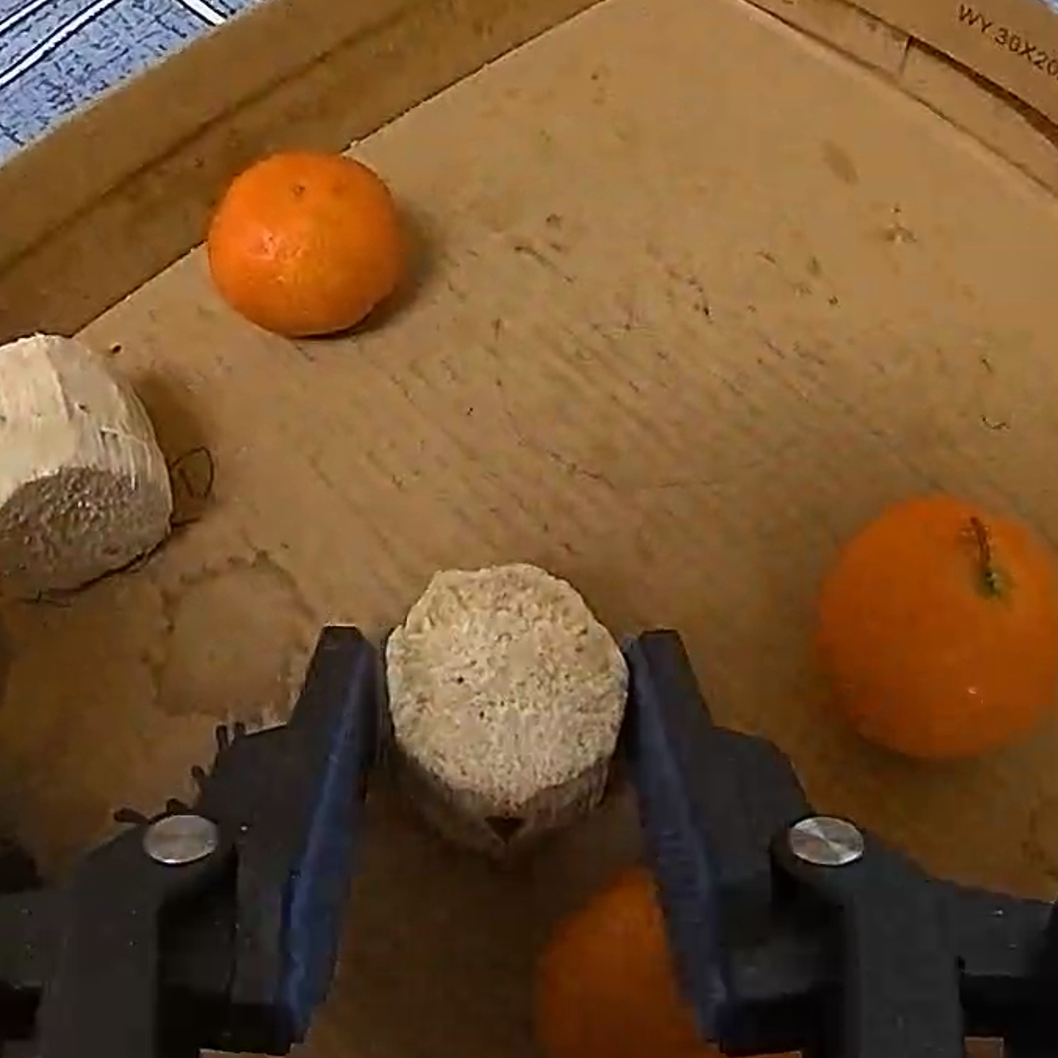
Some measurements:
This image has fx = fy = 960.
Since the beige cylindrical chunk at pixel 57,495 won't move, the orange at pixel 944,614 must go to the left in the image to meet it.
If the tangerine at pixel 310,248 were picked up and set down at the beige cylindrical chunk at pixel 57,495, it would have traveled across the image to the left.
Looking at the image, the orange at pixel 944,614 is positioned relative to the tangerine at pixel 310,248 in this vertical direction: down.
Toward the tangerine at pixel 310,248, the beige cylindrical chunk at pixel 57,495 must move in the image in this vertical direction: up.
